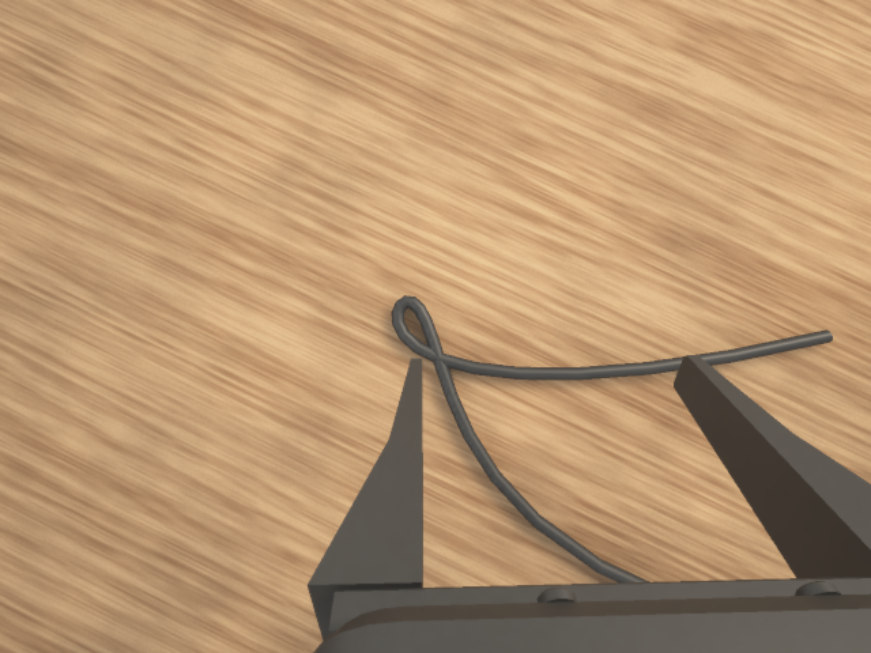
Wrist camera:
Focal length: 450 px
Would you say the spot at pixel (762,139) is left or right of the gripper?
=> Right
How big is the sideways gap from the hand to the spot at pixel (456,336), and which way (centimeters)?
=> Left by 1.9 centimetres
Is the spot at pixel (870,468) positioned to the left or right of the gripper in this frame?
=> Right
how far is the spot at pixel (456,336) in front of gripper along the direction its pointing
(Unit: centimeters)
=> Approx. 7.6 centimetres
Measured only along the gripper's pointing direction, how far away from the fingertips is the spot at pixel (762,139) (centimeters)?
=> Approx. 12.6 centimetres
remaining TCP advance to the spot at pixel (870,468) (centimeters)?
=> Approx. 3.5 centimetres
